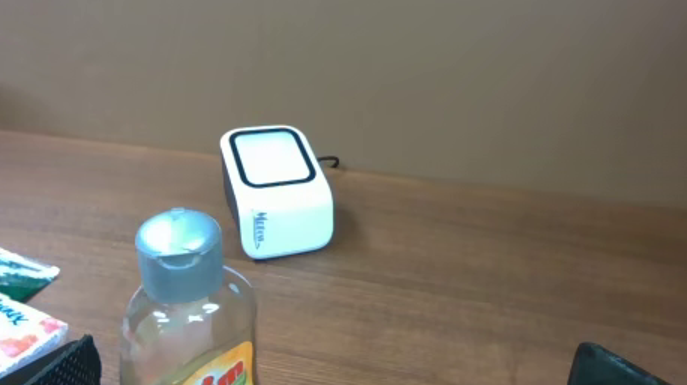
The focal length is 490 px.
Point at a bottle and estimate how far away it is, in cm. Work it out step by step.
Position in the image: (186, 351)
Edges: (121, 337), (253, 331)
Span in pixels = √((253 - 121)² + (337 - 331)²) = 132 px
Actual span ≈ 5.3 cm
Depth = focal length × actual span / span in pixels = 490 × 5.3 / 132 = 19.7 cm
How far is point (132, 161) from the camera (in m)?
0.639
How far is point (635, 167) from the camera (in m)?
0.574
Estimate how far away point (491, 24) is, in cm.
53.4
